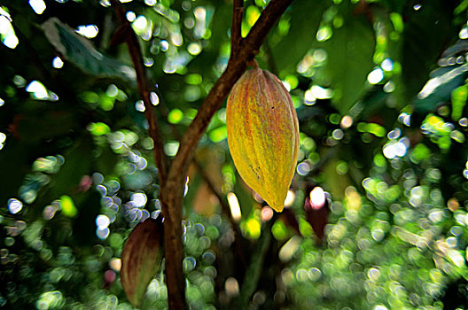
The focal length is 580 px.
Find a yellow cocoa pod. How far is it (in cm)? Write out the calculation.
Position in the image: (263, 134)
Opposite edges: (254, 68), (276, 210)
Size in pixels = √((276 - 254)² + (210 - 68)²) = 144 px
True size ≈ 17.1 cm
Distance from the camera = focal length × true size / size in pixels = 580 × 17.1 / 144 = 68.9 cm
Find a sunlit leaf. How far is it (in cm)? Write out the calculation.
Position in the image: (83, 51)
Opposite edges: (42, 26), (133, 79)
Size in pixels = √((133 - 42)² + (79 - 26)²) = 105 px
True size ≈ 15.6 cm
Distance from the camera = focal length × true size / size in pixels = 580 × 15.6 / 105 = 86.2 cm
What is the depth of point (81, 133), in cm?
109.7
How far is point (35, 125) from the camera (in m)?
0.980
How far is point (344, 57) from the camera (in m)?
0.926
